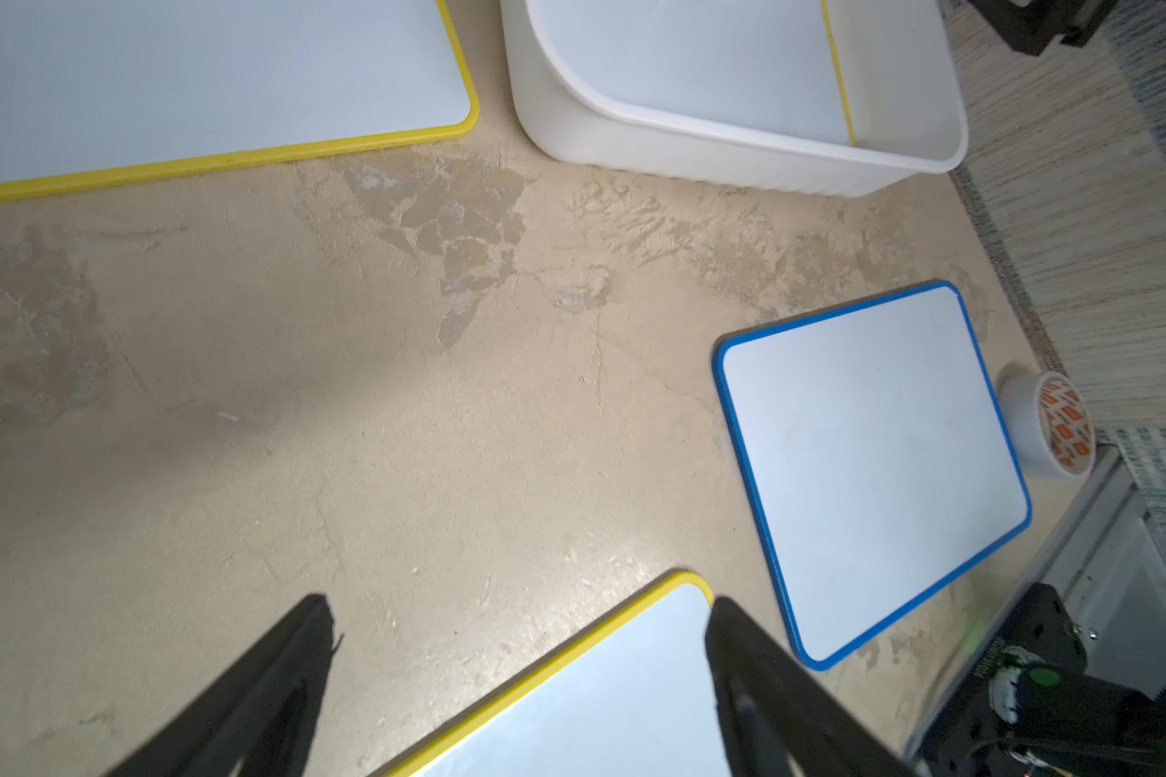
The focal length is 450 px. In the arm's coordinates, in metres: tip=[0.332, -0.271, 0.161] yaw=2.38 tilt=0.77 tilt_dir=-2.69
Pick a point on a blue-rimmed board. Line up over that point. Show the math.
Blue-rimmed board: pixel (861, 410)
Spot straight below the gripper: (437, 543)
Gap right in the picture ≈ 0.321 m
Gap up in the picture ≈ 0.078 m
Picture right, in the arm's axes = (cos(yaw), sin(yaw)) = (cos(2.38), sin(2.38)) = (-0.724, 0.690)
Picture up, in the arm's axes = (-sin(yaw), cos(yaw)) = (-0.690, -0.724)
Move = gap right × picture right + gap up × picture up = 0.321 × (-0.724, 0.690) + 0.078 × (-0.690, -0.724) = (-0.286, 0.165) m
Goal = tip + move = (0.332, -0.271) + (-0.286, 0.165) = (0.046, -0.106) m
Distance to move = √((-0.286)² + 0.165²) = 0.330 m
Lined up already (within 0.02 m)? 0.330 ≥ 0.02, so no
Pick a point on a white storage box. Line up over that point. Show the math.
White storage box: pixel (699, 141)
Spot straight below the gripper: (437, 543)
Gap right in the picture ≈ 0.132 m
Gap up in the picture ≈ 0.207 m
Picture right, in the arm's axes = (cos(yaw), sin(yaw)) = (cos(2.38), sin(2.38)) = (-0.724, 0.690)
Picture up, in the arm's axes = (-sin(yaw), cos(yaw)) = (-0.690, -0.724)
Move = gap right × picture right + gap up × picture up = 0.132 × (-0.724, 0.690) + 0.207 × (-0.690, -0.724) = (-0.238, -0.059) m
Goal = tip + move = (0.332, -0.271) + (-0.238, -0.059) = (0.094, -0.330) m
Distance to move = √((-0.238)² + (-0.059)²) = 0.245 m
Lined up already (within 0.02 m)? 0.245 ≥ 0.02, so no
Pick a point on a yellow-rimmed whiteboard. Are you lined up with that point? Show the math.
Yellow-rimmed whiteboard: pixel (75, 89)
Spot straight below the gripper: (437, 543)
Gap right in the picture ≈ -0.176 m
Gap up in the picture ≈ 0.194 m
Picture right, in the arm's axes = (cos(yaw), sin(yaw)) = (cos(2.38), sin(2.38)) = (-0.724, 0.690)
Picture up, in the arm's axes = (-sin(yaw), cos(yaw)) = (-0.690, -0.724)
Move = gap right × picture right + gap up × picture up = -0.176 × (-0.724, 0.690) + 0.194 × (-0.690, -0.724) = (-0.006, -0.262) m
Goal = tip + move = (0.332, -0.271) + (-0.006, -0.262) = (0.326, -0.533) m
Distance to move = √((-0.006)² + (-0.262)²) = 0.262 m
Lined up (within 0.02 m)? 0.262 ≥ 0.02, so no
